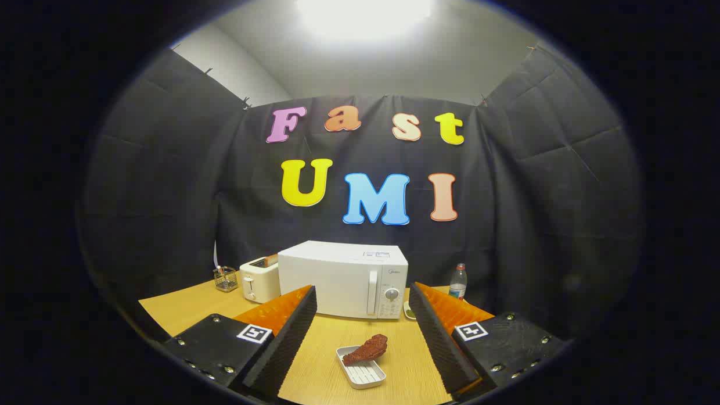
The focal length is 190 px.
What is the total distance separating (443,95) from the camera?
2.004 metres

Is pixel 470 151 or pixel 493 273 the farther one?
pixel 470 151

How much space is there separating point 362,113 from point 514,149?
3.134 feet

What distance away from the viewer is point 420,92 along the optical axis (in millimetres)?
2070

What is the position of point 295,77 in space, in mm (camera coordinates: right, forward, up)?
(-981, 2174, 2201)

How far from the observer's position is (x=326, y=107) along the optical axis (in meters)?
1.141

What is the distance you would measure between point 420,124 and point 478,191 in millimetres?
585

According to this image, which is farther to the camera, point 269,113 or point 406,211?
point 269,113

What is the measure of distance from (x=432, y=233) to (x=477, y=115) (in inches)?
39.35

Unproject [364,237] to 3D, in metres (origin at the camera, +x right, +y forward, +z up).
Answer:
(0.022, 0.949, -0.202)

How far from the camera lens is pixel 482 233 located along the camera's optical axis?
87.2 centimetres

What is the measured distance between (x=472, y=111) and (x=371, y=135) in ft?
2.595

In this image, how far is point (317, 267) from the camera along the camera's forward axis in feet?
1.691

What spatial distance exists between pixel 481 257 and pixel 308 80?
3158mm

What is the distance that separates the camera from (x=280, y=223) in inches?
39.29

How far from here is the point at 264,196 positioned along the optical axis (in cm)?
103.2

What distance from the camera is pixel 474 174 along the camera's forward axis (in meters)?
0.952

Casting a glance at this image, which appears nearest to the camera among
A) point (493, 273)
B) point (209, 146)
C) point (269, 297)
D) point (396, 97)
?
point (269, 297)

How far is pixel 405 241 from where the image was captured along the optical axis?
3.046ft

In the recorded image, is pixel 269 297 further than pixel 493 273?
No

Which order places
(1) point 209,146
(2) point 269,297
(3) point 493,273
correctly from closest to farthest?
(2) point 269,297 → (3) point 493,273 → (1) point 209,146

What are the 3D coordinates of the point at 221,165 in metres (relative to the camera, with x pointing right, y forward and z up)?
(-0.938, 1.022, 0.304)

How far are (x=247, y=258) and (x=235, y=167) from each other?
689mm
